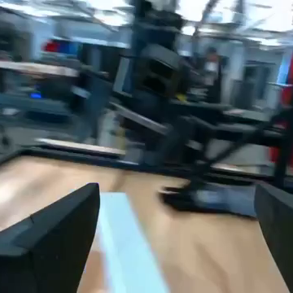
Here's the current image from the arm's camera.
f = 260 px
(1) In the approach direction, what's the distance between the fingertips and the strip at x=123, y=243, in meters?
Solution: ~0.274 meters.
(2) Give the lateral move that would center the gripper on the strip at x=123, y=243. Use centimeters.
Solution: 6.4 centimeters to the left.
